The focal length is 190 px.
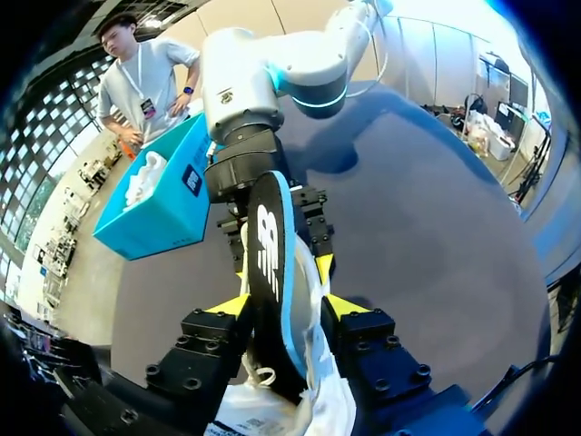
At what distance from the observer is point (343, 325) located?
0.253 feet

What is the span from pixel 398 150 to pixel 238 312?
410 millimetres

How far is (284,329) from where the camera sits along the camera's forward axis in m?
0.087

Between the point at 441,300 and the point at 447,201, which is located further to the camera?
the point at 447,201

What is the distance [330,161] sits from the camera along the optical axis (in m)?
0.370

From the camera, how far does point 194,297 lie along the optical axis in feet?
0.918

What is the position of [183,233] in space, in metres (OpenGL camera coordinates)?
(-0.196, -0.021, -0.320)

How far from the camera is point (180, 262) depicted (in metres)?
0.333

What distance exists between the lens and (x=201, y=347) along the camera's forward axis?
6.5cm

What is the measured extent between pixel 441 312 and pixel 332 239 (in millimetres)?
191

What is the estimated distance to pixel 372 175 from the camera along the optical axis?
0.318 metres

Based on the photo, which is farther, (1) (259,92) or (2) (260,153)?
(1) (259,92)

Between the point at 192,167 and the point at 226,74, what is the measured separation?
9.23 inches

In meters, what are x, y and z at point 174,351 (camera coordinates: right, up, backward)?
(-0.049, -0.055, -0.057)

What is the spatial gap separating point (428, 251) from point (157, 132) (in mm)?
1275

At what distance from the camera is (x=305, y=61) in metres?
0.172

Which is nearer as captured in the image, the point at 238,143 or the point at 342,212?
the point at 238,143

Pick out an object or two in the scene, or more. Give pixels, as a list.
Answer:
- insole (268, 263)
